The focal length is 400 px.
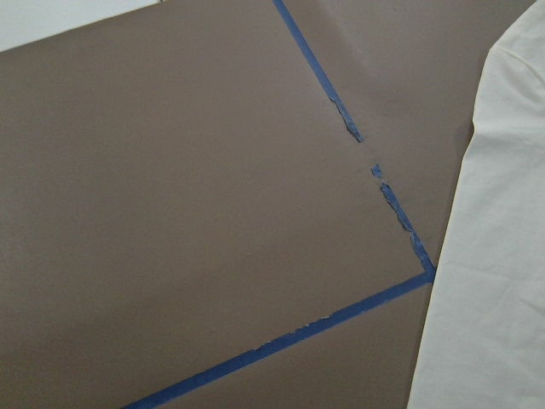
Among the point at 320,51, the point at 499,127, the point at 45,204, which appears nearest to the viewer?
the point at 45,204

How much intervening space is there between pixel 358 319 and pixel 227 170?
0.594 ft

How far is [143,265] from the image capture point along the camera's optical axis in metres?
0.35

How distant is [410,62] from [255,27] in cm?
17.7

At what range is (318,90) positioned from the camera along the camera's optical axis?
1.368ft

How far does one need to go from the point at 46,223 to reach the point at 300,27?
0.33 m

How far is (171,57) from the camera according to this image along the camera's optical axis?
43.2cm

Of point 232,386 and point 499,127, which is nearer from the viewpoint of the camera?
point 232,386

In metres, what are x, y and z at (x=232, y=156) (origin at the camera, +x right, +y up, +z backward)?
(-0.040, 0.050, -0.390)

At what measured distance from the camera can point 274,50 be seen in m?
0.43

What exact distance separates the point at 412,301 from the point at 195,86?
0.986 ft

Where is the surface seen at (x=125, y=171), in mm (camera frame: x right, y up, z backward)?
(-143, 34, -384)

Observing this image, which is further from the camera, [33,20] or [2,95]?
[33,20]

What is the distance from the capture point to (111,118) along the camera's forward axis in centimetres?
40.5

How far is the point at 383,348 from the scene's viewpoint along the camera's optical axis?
325 mm

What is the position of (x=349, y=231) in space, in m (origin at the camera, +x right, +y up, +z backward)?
(0.070, -0.022, -0.362)

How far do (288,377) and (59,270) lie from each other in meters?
0.22

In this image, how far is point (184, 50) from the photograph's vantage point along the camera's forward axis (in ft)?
1.43

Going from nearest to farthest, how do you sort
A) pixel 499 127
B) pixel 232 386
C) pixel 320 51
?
pixel 232 386 < pixel 499 127 < pixel 320 51

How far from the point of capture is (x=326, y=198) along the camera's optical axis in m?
0.37

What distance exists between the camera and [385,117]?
0.41 metres

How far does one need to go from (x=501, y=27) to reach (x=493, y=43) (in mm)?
28

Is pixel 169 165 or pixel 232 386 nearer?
pixel 232 386
